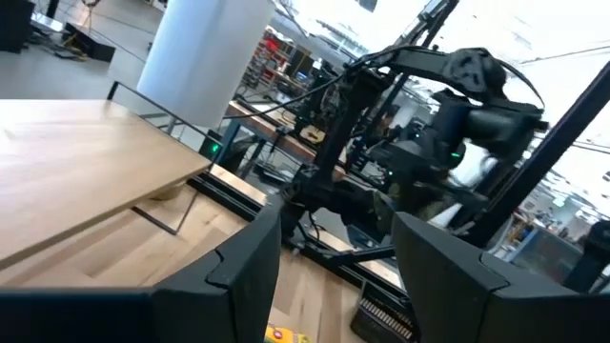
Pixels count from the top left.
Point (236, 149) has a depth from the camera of 81.8 inches.
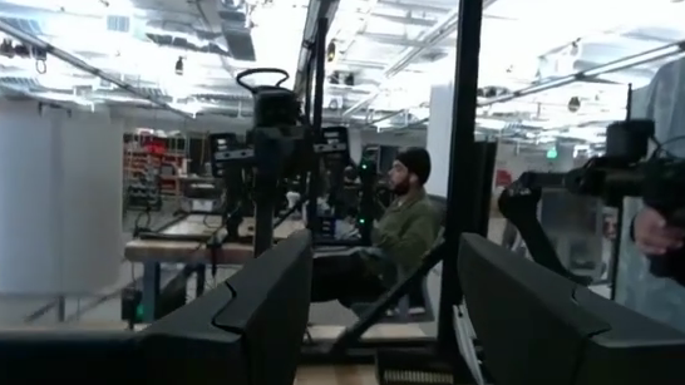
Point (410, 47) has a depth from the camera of 175.6 inches.
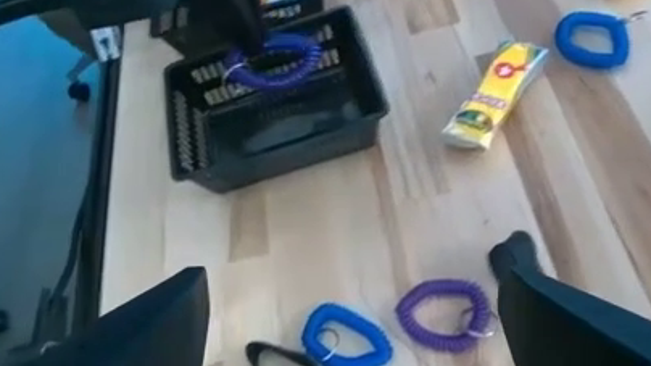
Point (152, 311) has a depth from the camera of 3.2 inches.
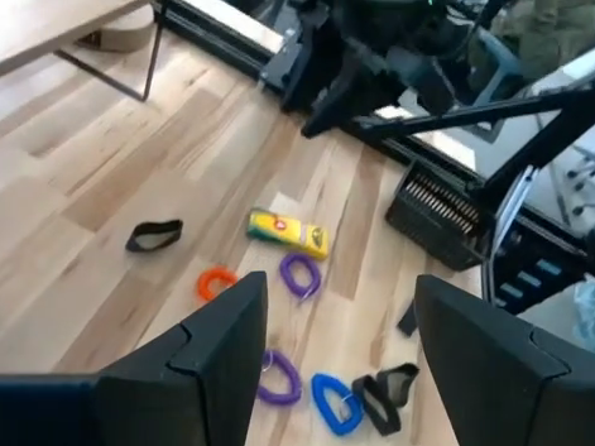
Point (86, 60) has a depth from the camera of 20.8 inches.
